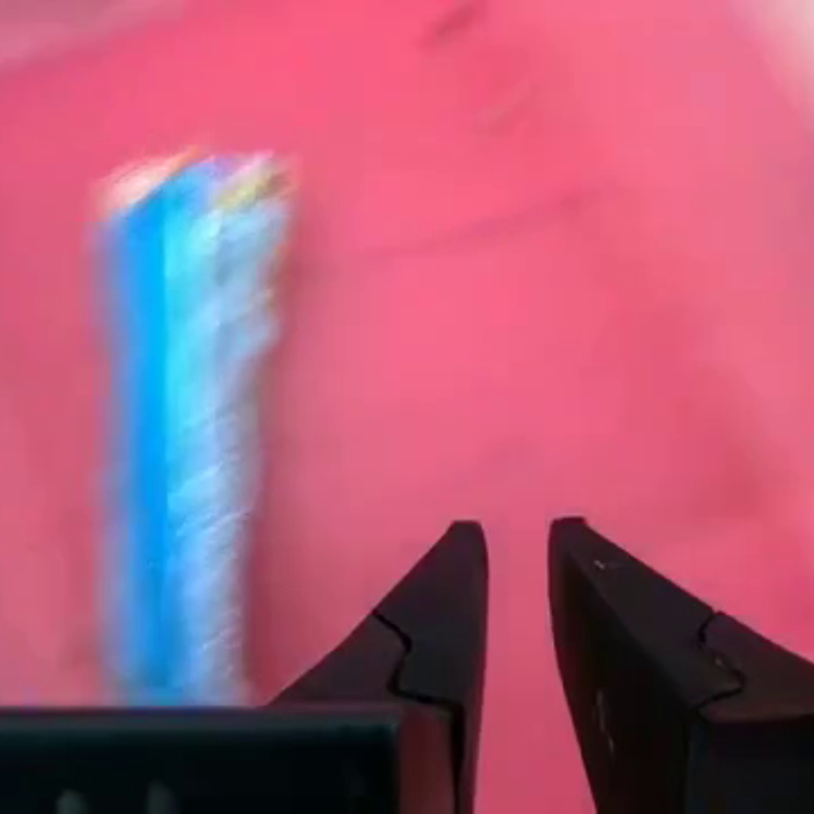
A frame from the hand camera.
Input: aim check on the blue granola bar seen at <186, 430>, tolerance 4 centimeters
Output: no
